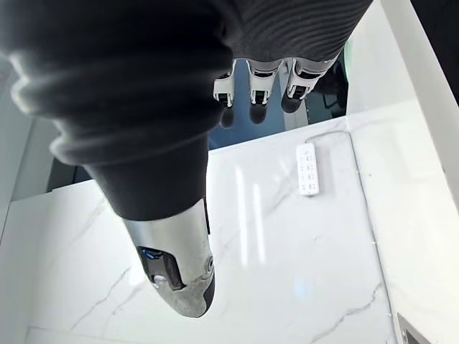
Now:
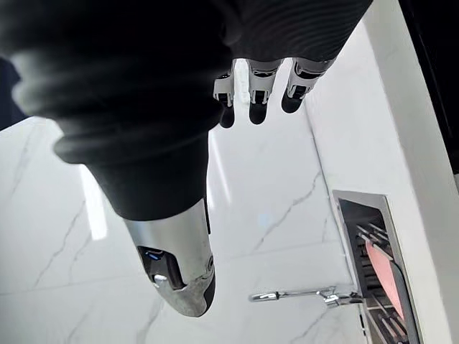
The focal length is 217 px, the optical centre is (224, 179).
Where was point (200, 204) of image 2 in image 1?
on the gripper
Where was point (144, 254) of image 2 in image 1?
on the gripper
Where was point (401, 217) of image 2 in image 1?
out of view
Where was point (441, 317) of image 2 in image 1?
out of view
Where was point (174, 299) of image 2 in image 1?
on the gripper
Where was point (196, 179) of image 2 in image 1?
on the gripper
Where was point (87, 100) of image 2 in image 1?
on the gripper
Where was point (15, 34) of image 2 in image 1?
on the gripper
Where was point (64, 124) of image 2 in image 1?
on the gripper
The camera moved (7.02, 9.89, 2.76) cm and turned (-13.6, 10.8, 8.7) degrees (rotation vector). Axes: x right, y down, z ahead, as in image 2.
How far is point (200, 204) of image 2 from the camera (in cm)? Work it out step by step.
In image 1: it moves with the camera, so can't triangulate
Estimated depth ≈ 7.1 cm
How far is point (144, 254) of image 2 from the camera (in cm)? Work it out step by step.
In image 1: it moves with the camera, so can't triangulate
Estimated depth ≈ 7.1 cm
